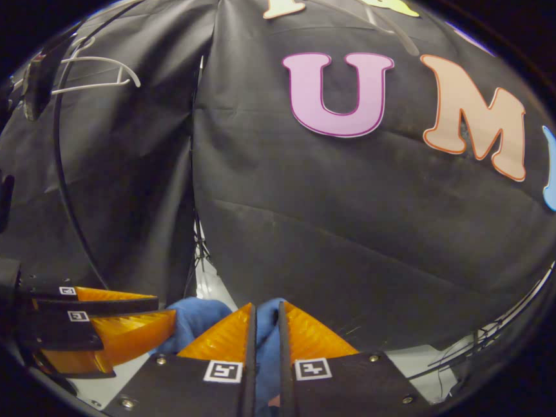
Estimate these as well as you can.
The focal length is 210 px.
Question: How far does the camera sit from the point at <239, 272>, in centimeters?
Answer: 78.7 cm

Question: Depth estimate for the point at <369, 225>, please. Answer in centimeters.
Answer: 51.4 cm

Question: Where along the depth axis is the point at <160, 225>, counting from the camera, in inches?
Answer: 24.9 in

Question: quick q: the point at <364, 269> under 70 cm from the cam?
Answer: yes

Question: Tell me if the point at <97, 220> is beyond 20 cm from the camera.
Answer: yes

